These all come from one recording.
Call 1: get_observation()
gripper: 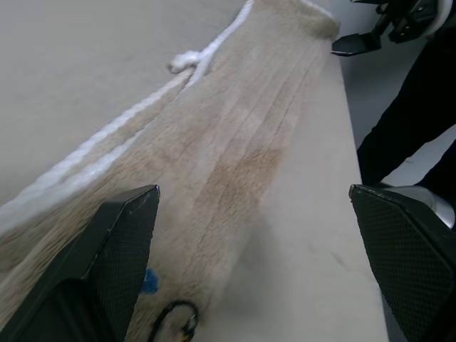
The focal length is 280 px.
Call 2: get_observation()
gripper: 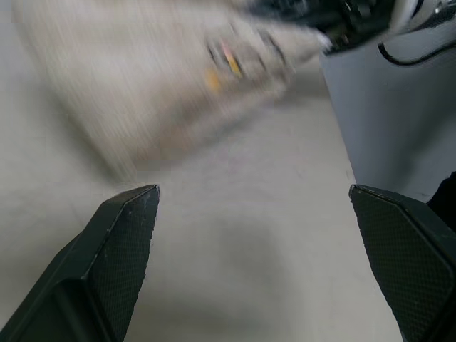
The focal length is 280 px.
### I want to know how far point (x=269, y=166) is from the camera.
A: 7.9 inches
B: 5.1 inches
A

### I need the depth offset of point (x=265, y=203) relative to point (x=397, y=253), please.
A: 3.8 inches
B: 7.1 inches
A

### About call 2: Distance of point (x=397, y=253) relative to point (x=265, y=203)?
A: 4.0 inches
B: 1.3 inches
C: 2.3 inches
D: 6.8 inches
A

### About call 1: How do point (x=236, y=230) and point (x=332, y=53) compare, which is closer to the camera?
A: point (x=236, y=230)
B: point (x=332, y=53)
A

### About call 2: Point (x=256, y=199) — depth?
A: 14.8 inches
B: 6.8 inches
B

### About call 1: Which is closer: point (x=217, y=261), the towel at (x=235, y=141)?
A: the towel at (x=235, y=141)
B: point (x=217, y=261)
B

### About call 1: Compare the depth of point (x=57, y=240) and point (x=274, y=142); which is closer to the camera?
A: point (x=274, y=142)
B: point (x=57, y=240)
B

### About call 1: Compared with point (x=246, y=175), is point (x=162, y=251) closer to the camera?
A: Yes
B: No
A

